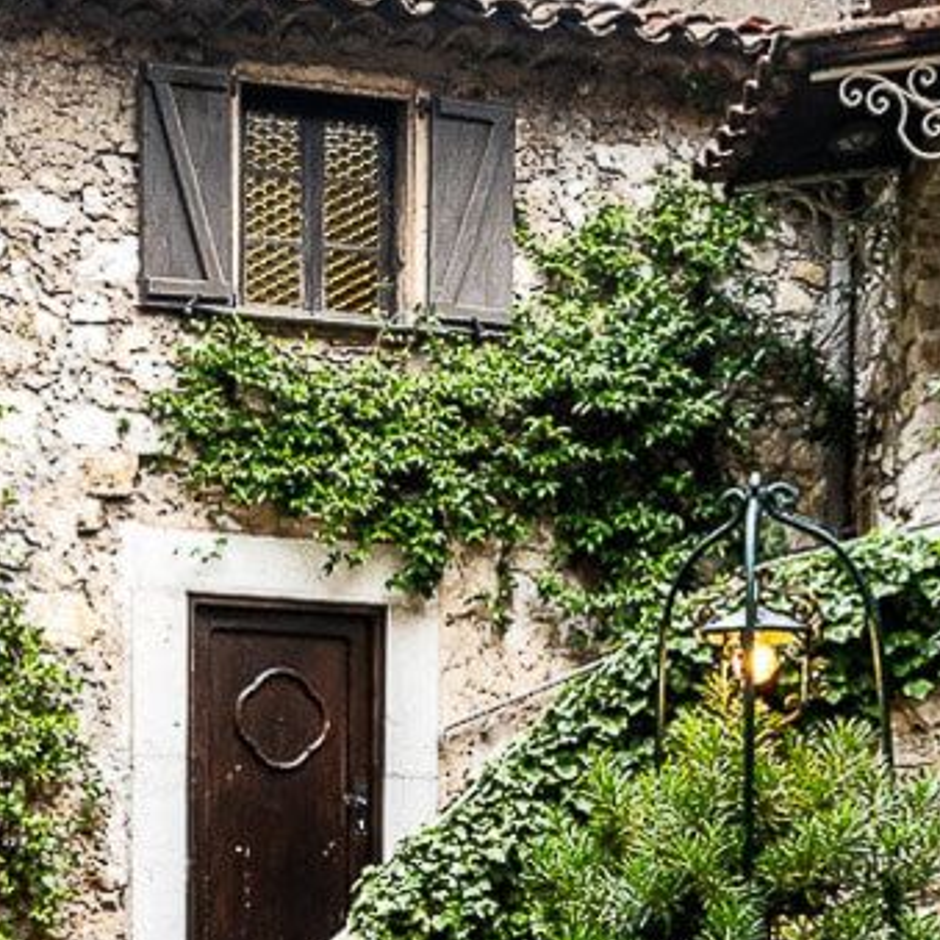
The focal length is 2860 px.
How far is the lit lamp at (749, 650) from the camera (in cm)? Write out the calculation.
Edge pixels: (704, 634), (807, 634)
Real size ≈ 30.9 cm
Size in the image = 807 - 704 = 103 px
Depth = focal length × real size / size in the image = 2860 × 30.9 / 103 = 858.0 cm
